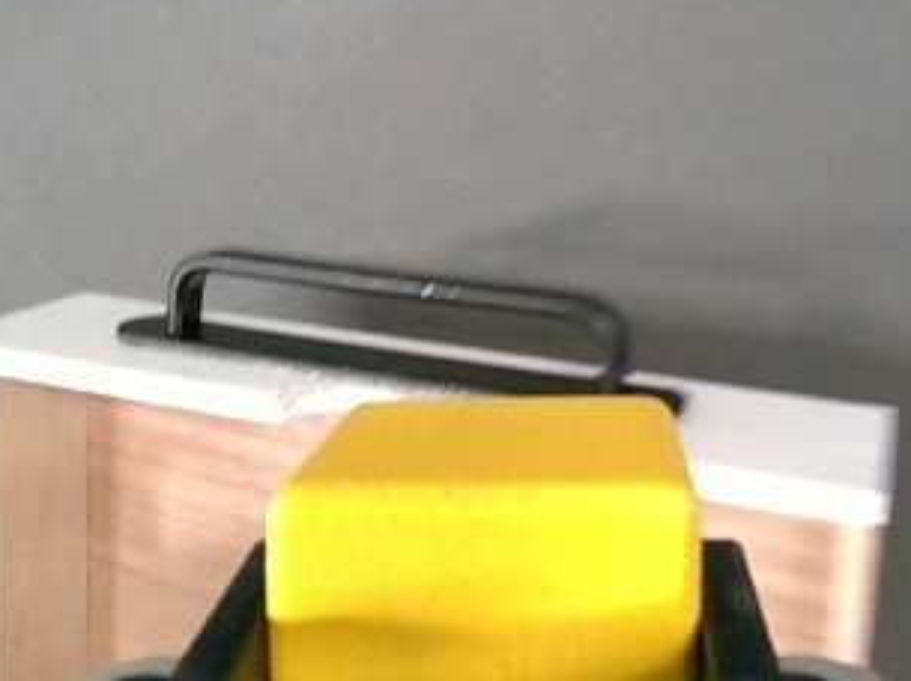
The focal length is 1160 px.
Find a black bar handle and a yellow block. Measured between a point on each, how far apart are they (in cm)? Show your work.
Black bar handle: at (577, 309), depth ≈ 45.7 cm
Yellow block: at (485, 563), depth ≈ 13.1 cm
Difference in the image plane ≈ 1.9 cm
Depth difference = 45.7 - 13.1 = 32.6 cm
Total distance = √(difference in the image plane² + depth difference²) = √(1.9² + 32.6²) = 32.7 cm
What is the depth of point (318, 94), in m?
0.528
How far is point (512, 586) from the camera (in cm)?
13.1
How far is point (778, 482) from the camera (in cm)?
34.1
